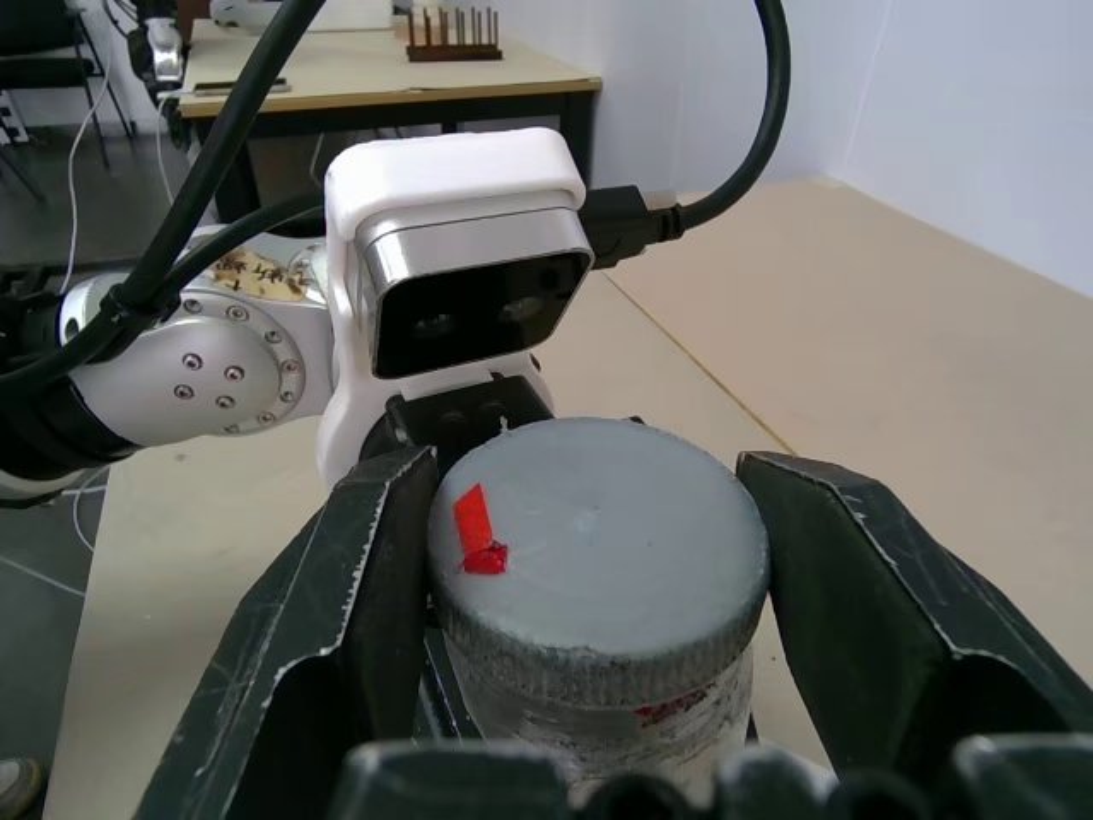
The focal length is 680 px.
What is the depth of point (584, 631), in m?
0.076
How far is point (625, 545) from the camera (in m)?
0.086
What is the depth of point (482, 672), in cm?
8.1
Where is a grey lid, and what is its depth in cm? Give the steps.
Position in the image: (627, 597)
Edges: (431, 562), (767, 562)
Size in pixels = 767 − 431 = 336 px
Physical size ≈ 4.2 cm
Distance from the camera = focal length × physical size / size in pixels = 680 × 4.2 / 336 = 8.5 cm
